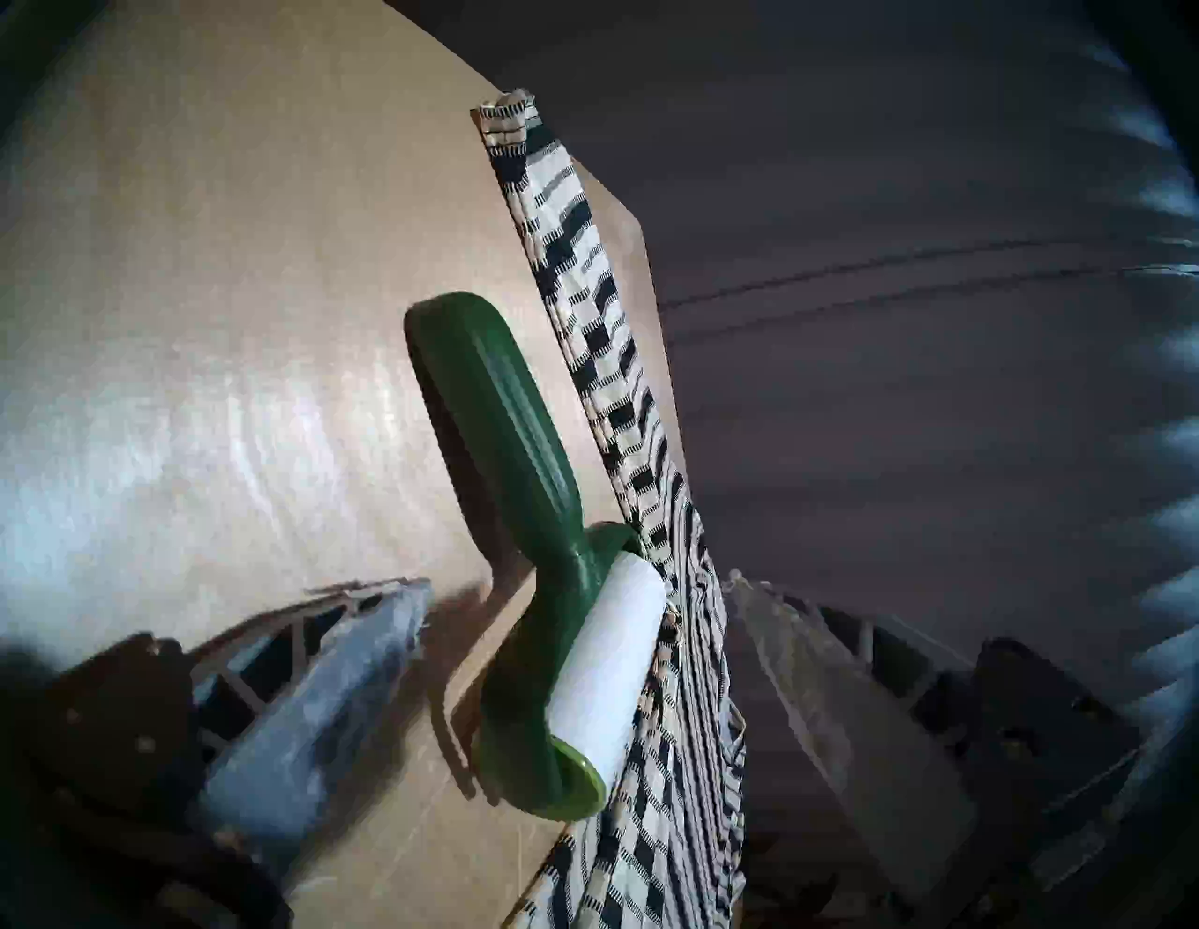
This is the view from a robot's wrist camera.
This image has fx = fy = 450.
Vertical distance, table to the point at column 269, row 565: 0.0 cm
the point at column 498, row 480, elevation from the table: 1.7 cm
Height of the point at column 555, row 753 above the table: 3.5 cm
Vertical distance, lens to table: 9.8 cm
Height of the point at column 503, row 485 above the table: 1.8 cm
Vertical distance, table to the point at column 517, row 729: 2.9 cm
